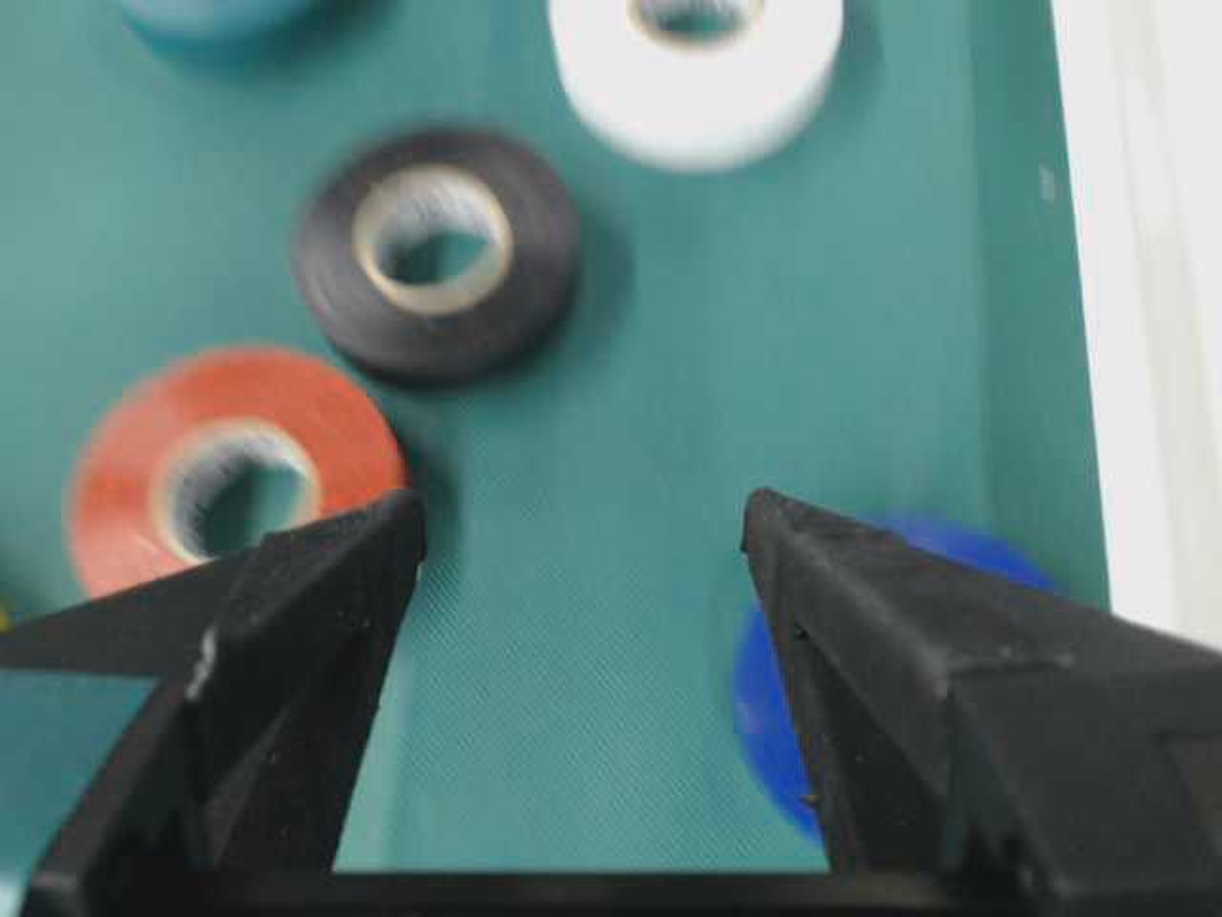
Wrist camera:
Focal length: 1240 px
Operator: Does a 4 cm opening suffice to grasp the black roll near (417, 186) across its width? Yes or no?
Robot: no
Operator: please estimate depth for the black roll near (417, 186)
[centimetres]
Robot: 31.0 cm
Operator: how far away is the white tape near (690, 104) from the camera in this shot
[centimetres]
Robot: 31.3 cm
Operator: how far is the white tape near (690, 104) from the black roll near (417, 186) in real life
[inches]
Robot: 2.8 in
